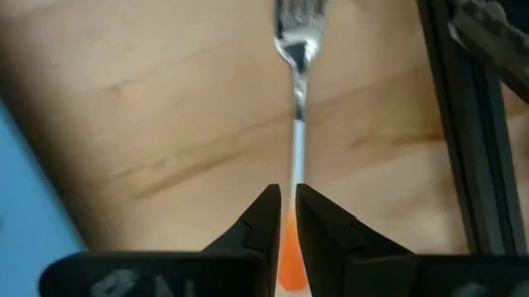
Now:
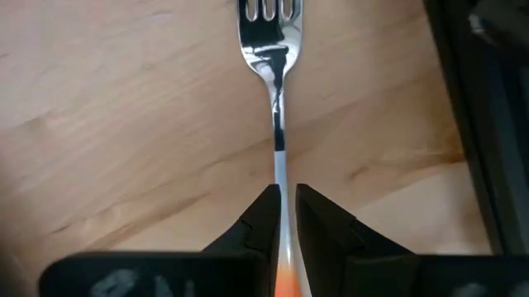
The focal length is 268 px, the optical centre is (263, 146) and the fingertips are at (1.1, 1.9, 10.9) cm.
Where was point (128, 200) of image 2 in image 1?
[179, 154]
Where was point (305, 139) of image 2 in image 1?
[320, 114]
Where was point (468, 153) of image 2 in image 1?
[447, 135]
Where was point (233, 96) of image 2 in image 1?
[267, 76]
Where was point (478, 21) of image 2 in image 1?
[453, 28]
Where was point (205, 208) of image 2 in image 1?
[239, 164]
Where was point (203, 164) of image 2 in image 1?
[240, 128]
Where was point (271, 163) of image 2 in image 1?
[291, 131]
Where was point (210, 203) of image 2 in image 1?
[243, 159]
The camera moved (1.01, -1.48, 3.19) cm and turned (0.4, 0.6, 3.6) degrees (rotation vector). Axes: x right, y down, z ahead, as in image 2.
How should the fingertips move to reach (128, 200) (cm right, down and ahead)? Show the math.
In image 1: (179, 154)
Lens distortion: small
Without the rotation = (179, 154) rotated by (-0.4, -0.6, -3.6) degrees = (177, 161)
Shift in x = 177 - 128 = 49 px
Pixels from centre = 177 - 263 = -86 px
Depth = (focal length * move right - pixels from centre * move ahead) / shift = (268 * 1.01 - (-86) * 3.19) / 49 = (270.68 - (-274.34)) / 49 = 545.02 / 49 = 11.1 cm
Right of the camera = (x - centre x) * depth / focal length = (128 - 263) * 11.1 / 268 = -5.6 cm
Down from the camera = (y - centre y) * depth / focal length = (200 - 146) * 11.1 / 268 = 2.2 cm
From the fingertips = (right, down, depth) - fingertips = (-5.6, 2.2, 11.1) - (1.1, 1.9, 10.9) = (-6.7, 0.3, 0.2) cm
Between the fingers? no
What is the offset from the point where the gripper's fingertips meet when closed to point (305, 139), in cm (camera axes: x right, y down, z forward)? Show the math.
In image 1: (320, 114)
Lens distortion: small
Without the rotation = (320, 114) rotated by (-0.4, -0.6, -3.6) degrees = (315, 113)
Shift in y = 113 - 139 = -26 px
Pixels from centre = 113 - 146 = -33 px
Depth = (focal length * move down - pixels from centre * move ahead) / shift = (268 * (-1.48) - (-33) * 3.19) / (-26) = (-396.64 - (-105.27)) / (-26) = -291.37 / (-26) = 11.2 cm
Right of the camera = (x - centre x) * depth / focal length = (305 - 263) * 11.2 / 268 = 1.8 cm
Down from the camera = (y - centre y) * depth / focal length = (139 - 146) * 11.2 / 268 = -0.3 cm
From the fingertips = (right, down, depth) - fingertips = (1.8, -0.3, 11.2) - (1.1, 1.9, 10.9) = (0.7, -2.2, 0.3) cm
Between the fingers? no
